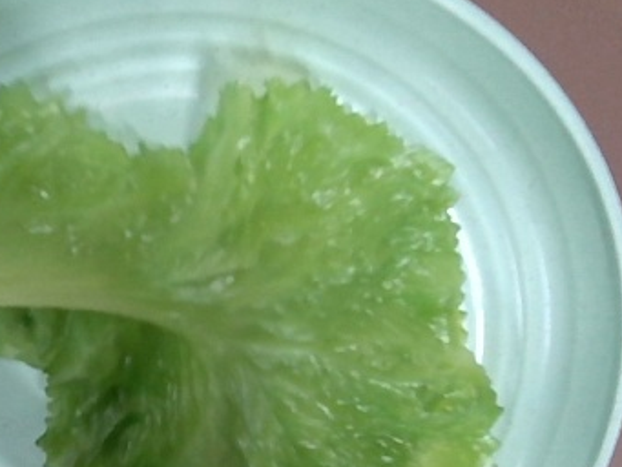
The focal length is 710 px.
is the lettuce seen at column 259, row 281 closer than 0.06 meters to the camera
No.
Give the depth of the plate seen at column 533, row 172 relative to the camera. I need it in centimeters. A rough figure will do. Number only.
16
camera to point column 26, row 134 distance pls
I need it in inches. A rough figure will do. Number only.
5
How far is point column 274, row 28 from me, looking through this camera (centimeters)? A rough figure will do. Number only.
14
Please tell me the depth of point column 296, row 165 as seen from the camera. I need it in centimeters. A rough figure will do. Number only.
14
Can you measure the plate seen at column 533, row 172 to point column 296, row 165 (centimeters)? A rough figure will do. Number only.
5
